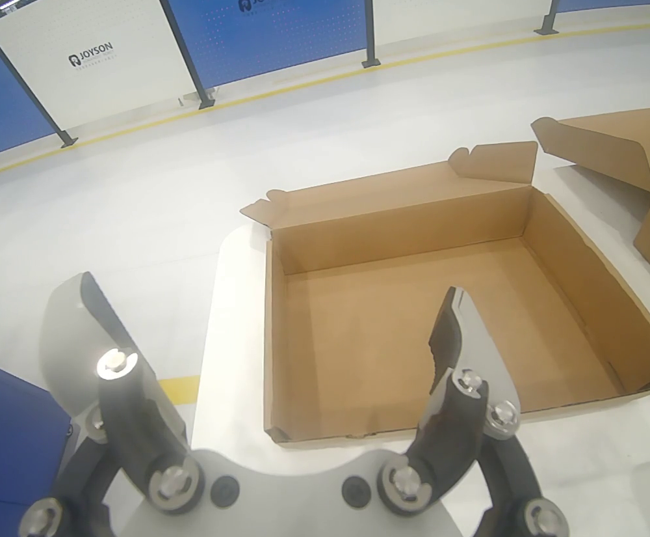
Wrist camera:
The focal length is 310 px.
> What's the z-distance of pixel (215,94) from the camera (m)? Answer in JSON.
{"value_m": 2.85}
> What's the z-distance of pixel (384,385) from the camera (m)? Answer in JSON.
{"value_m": 0.31}
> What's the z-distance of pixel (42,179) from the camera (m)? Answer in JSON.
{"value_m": 2.47}
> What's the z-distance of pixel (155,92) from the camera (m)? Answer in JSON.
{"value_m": 2.71}
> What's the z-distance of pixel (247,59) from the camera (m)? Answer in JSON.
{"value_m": 2.59}
